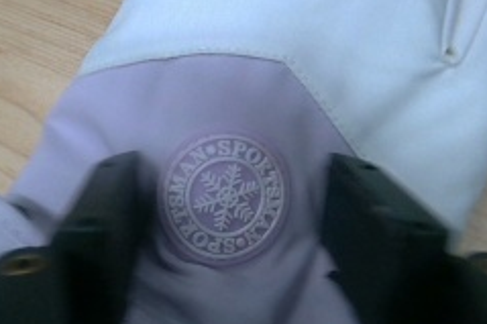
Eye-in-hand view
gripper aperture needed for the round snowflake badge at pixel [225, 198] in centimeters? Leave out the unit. 2.6
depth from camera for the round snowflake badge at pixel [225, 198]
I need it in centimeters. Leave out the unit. 9.3
